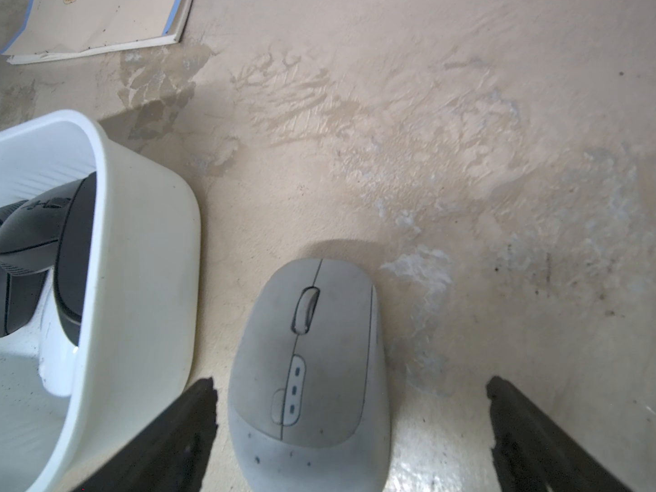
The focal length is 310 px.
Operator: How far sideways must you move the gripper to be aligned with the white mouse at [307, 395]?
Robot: 17 mm left
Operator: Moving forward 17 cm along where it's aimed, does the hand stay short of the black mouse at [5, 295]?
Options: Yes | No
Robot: No
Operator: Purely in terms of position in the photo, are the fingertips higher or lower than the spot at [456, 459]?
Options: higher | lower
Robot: higher
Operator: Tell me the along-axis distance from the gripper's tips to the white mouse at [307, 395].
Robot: 13 mm
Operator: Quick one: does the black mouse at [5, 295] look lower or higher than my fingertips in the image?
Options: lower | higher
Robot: higher
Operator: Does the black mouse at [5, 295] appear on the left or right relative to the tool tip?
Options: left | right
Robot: left
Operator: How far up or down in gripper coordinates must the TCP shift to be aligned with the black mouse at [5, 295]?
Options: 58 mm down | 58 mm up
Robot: 58 mm down
